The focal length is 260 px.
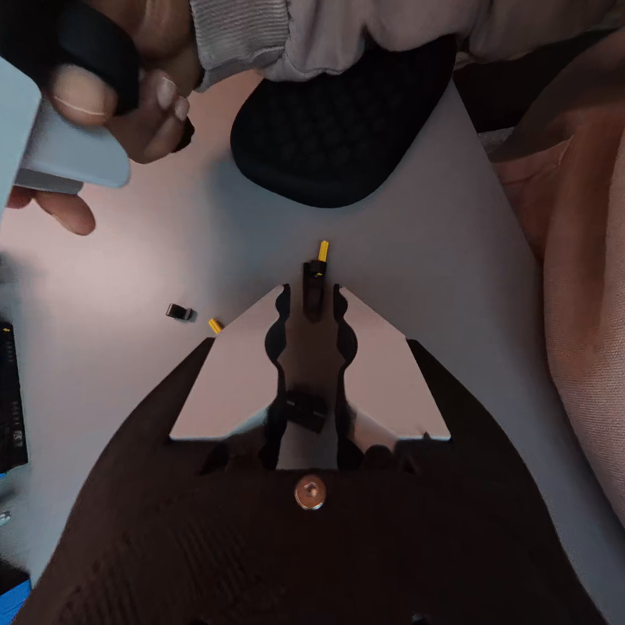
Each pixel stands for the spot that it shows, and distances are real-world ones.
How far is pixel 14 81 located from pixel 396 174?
0.603ft

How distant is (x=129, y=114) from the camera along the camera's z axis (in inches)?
5.37

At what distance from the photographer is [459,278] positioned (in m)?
0.157

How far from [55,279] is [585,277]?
12.86 inches

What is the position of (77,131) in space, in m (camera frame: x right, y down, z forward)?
(-0.093, -0.072, 0.104)

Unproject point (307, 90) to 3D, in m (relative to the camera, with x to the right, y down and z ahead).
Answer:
(-0.003, -0.162, 0.191)

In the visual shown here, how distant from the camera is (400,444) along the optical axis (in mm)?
63

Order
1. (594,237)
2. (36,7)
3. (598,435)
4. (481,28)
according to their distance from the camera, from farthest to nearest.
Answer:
(481,28) → (594,237) → (598,435) → (36,7)

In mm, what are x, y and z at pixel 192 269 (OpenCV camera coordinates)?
(-83, -30, 182)

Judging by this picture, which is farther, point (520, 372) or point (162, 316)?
point (162, 316)

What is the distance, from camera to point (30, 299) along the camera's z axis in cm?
19.1

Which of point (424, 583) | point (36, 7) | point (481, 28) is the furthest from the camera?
point (481, 28)

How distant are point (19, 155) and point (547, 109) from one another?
319 millimetres

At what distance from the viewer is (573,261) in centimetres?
13.1

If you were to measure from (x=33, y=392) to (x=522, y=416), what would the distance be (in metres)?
0.287

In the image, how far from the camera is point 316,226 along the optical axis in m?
0.180

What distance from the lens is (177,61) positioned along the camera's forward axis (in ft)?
0.476

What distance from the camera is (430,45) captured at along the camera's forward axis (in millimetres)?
184

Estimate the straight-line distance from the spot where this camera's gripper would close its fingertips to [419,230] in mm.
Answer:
81

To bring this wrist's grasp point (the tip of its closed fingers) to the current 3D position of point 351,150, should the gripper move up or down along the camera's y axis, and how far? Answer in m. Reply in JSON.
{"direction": "up", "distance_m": 0.091}

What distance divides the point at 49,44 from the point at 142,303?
0.128 meters

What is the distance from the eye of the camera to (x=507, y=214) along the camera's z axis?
0.539 feet

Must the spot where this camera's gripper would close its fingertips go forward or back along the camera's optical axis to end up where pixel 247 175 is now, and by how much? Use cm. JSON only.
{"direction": "forward", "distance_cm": 4.2}

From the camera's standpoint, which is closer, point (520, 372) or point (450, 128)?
point (520, 372)

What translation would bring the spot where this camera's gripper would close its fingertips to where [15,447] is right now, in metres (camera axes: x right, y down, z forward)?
(-0.174, 0.094, 0.001)

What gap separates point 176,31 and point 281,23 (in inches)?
2.48
